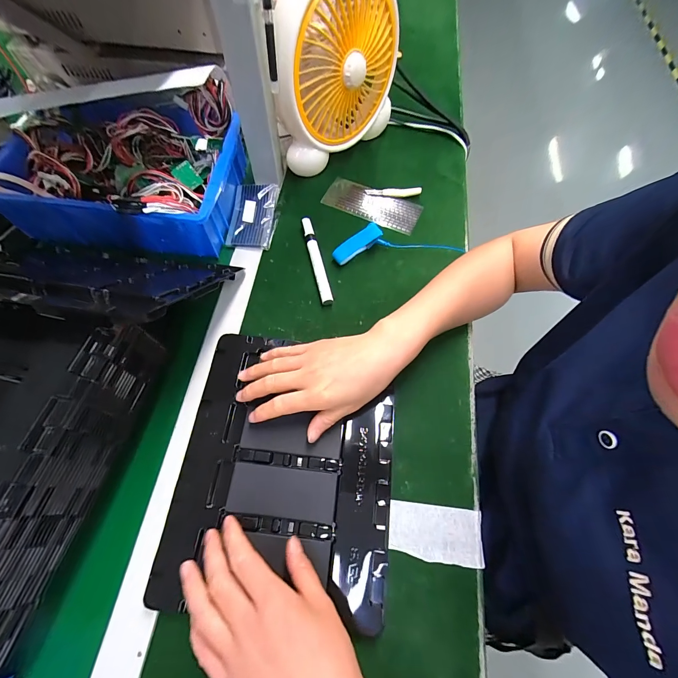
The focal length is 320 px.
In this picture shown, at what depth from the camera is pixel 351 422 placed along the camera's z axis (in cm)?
36.2

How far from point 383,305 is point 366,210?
6.78 inches

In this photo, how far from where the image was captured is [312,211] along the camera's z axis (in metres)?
0.483

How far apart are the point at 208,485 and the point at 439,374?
0.286 metres

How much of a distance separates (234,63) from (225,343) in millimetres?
318

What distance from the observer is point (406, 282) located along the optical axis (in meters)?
0.452

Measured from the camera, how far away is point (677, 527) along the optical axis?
6.91 inches

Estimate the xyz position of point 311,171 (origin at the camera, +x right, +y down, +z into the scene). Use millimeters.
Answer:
(-45, -273, 521)

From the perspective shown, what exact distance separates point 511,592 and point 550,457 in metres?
0.180

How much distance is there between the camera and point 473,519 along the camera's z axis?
33.0cm

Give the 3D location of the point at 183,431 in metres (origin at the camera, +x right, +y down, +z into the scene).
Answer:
(-0.172, 0.103, 0.355)

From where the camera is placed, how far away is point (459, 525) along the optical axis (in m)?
0.328

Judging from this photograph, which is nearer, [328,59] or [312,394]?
[312,394]

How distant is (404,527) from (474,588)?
3.14 inches

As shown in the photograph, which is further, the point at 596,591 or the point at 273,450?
the point at 273,450

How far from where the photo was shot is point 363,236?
1.438 ft

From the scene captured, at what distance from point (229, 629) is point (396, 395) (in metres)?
0.253

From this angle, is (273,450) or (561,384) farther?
(273,450)

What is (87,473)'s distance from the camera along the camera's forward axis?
0.282 meters

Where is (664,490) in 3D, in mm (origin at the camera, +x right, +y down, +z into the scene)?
(186, 86, 183)

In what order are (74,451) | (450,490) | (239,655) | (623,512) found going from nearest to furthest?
1. (623,512)
2. (239,655)
3. (74,451)
4. (450,490)

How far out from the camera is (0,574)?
22.5cm

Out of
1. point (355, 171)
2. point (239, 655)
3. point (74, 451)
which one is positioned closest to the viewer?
point (239, 655)
